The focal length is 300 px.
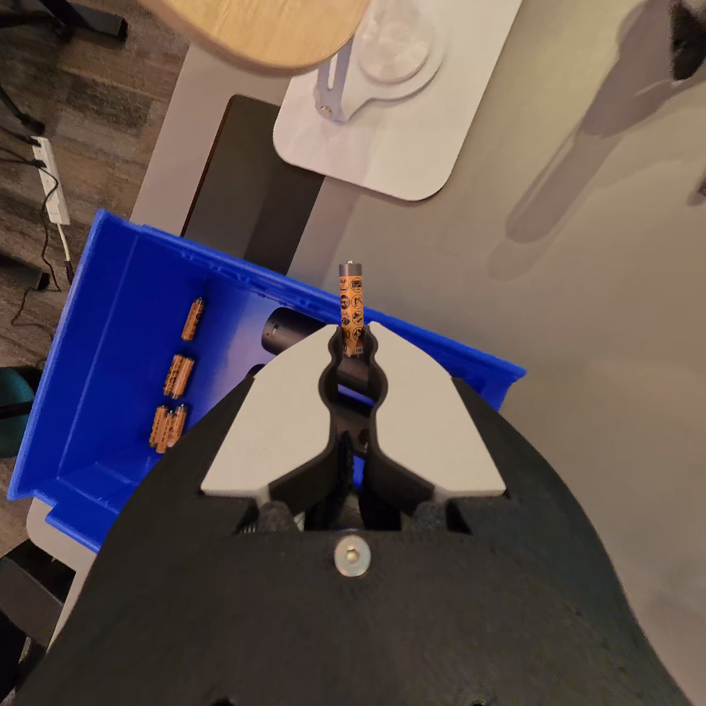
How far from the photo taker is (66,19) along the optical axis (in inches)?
46.53

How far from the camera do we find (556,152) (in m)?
0.240

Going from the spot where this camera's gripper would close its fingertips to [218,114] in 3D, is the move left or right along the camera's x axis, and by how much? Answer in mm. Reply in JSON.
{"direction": "left", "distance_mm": 133}

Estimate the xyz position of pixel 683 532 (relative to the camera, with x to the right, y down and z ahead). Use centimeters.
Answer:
(25.4, 13.8, 22.8)

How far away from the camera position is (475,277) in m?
0.252

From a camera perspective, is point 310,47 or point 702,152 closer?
point 310,47

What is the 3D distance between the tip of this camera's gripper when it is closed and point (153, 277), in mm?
197

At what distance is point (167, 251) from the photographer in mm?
241

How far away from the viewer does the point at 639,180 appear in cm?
23.0

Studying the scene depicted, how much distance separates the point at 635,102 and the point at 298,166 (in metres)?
0.276

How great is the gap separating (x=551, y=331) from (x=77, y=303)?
0.352m

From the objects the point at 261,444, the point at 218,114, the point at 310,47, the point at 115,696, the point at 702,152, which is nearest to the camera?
the point at 115,696

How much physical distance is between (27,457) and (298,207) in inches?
11.17

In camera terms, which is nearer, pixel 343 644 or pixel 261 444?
pixel 343 644

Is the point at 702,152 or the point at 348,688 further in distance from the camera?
the point at 702,152

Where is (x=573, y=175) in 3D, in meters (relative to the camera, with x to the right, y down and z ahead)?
(0.177, -0.143, 0.238)

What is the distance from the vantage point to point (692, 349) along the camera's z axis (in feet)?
0.740

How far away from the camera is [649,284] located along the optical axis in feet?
0.755

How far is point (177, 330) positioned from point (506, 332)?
299 millimetres

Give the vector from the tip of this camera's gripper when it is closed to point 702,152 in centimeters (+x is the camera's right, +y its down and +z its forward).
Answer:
(26.2, -14.0, 8.0)

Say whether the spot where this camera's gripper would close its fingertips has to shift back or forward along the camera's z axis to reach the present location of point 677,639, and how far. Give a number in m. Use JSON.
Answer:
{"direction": "forward", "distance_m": 0.086}

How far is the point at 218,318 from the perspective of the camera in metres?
0.289

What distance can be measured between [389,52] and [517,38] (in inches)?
4.13

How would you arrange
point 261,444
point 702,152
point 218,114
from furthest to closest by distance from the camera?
point 218,114 > point 702,152 > point 261,444

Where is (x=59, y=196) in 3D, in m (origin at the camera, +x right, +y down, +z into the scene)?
(-1.024, -0.545, 1.032)

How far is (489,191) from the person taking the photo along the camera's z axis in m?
0.249

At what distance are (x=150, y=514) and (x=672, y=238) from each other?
1.154ft
